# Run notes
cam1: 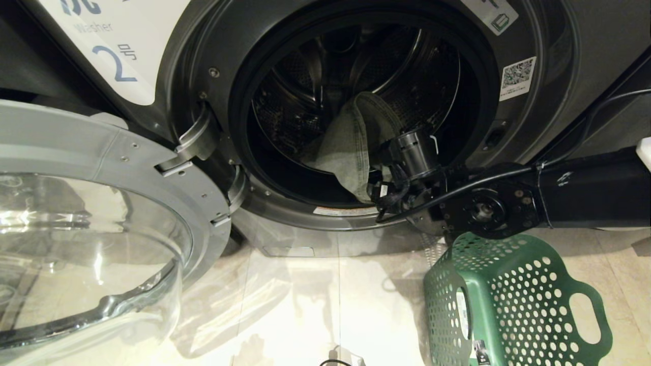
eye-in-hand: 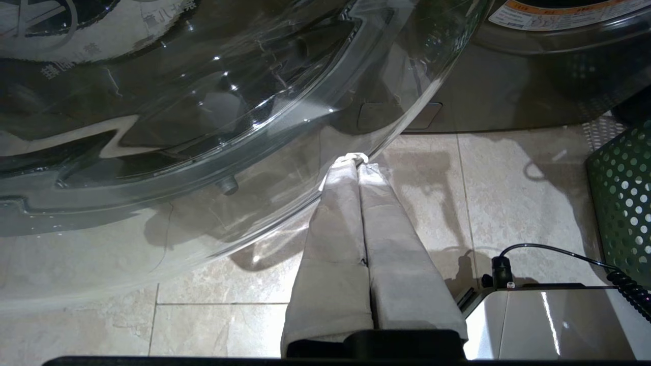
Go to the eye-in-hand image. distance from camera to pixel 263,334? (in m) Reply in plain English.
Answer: Somewhere near 0.668 m.
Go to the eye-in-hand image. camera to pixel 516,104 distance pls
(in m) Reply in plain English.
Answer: About 0.681 m.
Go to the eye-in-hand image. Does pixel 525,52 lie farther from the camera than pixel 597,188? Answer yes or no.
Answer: No
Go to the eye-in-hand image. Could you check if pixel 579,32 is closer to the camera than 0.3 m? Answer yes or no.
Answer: No
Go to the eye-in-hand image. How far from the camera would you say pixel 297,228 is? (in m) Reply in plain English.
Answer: Depth: 0.737 m.
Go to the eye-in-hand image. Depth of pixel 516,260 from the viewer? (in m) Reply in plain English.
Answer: About 0.708 m.
